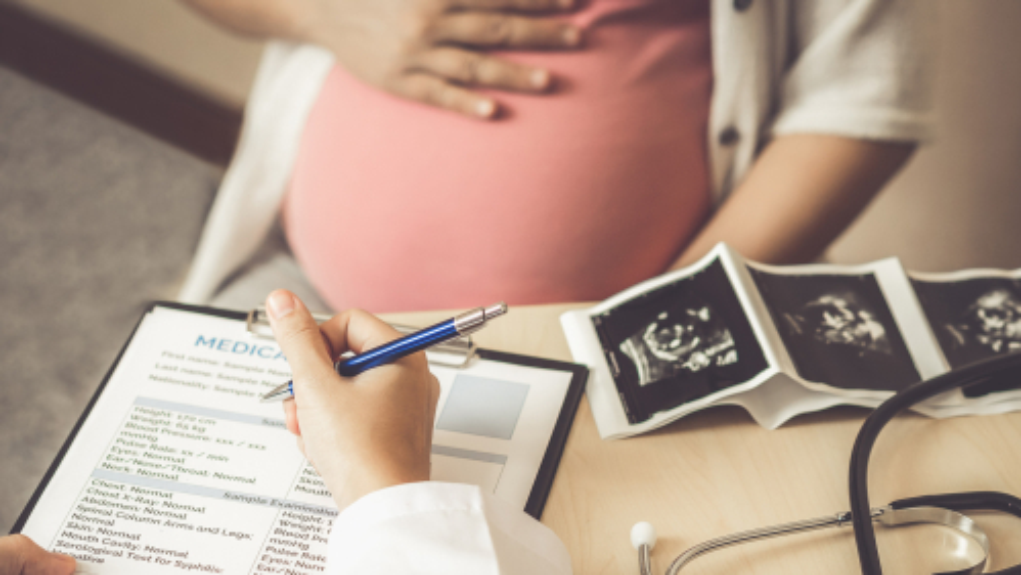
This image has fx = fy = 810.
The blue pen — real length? Around 12.0 cm long.
